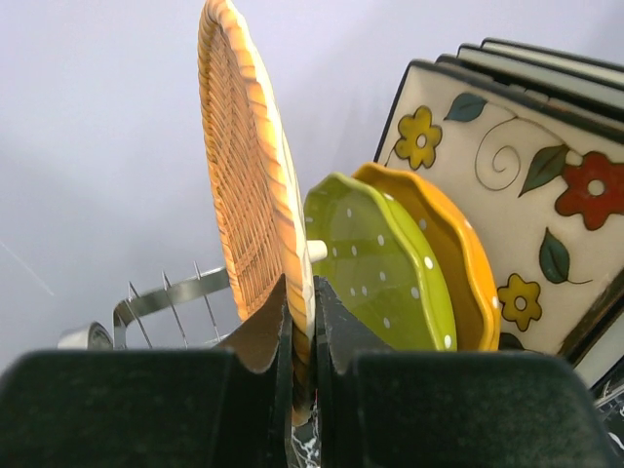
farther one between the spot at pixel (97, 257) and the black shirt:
black shirt not found
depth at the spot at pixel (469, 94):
255 millimeters
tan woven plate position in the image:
(249, 186)
